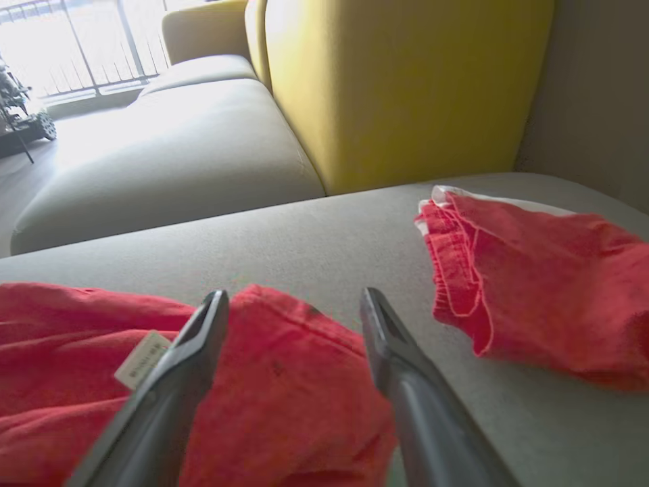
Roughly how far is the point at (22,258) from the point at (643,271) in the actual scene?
Going straight from the point at (22,258) to the point at (643,271) covers 54.8 cm.
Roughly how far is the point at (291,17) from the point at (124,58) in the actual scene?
Going straight from the point at (291,17) to the point at (124,58) covers 283.4 cm.
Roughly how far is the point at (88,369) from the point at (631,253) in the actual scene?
Going straight from the point at (88,369) to the point at (631,253) covers 34.9 cm.
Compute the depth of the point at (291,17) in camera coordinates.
The distance from the camera to the point at (291,17) is 67.5 cm.
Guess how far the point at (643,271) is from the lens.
The range from the camera to the point at (643,271) is 21.8 cm.
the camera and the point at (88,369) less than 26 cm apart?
Yes.
